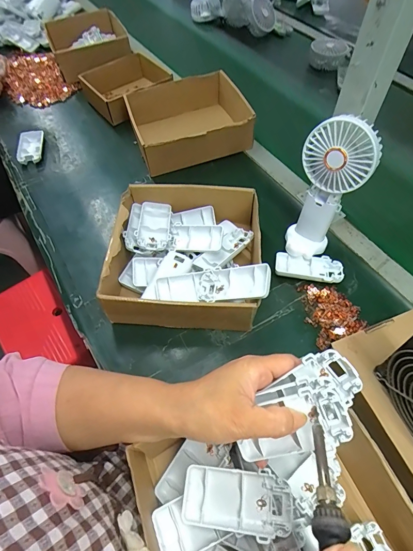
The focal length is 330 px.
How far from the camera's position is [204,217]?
524 millimetres

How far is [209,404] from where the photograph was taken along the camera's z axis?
0.868ft

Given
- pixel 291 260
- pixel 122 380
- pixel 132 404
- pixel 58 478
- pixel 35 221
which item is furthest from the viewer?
pixel 35 221

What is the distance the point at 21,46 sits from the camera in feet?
2.96

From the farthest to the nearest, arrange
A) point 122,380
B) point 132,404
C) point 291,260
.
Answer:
point 291,260 > point 122,380 > point 132,404

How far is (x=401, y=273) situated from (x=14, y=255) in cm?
106.2

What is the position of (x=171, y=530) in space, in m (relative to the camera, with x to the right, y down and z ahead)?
(-0.032, 0.232, 0.298)

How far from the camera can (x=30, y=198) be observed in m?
0.61

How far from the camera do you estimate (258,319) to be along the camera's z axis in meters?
0.45

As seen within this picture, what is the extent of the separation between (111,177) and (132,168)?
0.04m

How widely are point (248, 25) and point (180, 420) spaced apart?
1009 millimetres

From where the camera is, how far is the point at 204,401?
0.27 metres

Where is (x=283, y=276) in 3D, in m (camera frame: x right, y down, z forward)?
(0.111, 0.001, 0.470)

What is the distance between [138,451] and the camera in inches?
14.11

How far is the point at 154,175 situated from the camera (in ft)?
2.00

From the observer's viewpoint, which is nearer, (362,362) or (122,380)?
(122,380)

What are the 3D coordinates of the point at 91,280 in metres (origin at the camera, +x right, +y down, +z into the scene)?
(-0.175, 0.007, 0.495)

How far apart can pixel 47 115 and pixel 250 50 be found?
563 millimetres

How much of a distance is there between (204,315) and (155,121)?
0.49 meters

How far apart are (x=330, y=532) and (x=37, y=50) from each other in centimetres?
113.6

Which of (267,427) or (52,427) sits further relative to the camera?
(52,427)

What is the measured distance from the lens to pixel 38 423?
12.56 inches

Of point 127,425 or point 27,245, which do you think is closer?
point 127,425
